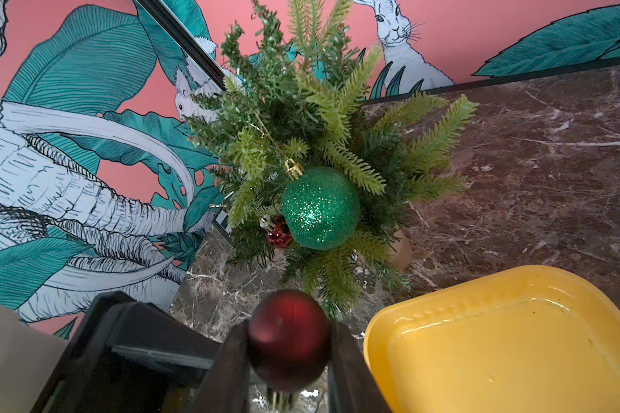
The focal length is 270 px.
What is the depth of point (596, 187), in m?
0.340
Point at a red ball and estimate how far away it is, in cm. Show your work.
Position in the image: (289, 331)
Endpoints: (248, 340), (330, 340)
Apparent span = 330 - 248 = 82 px
Physical span ≈ 2.5 cm
Depth = focal length × physical span / apparent span = 270 × 2.5 / 82 = 8.2 cm
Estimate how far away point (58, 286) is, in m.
0.597
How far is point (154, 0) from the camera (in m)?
0.686
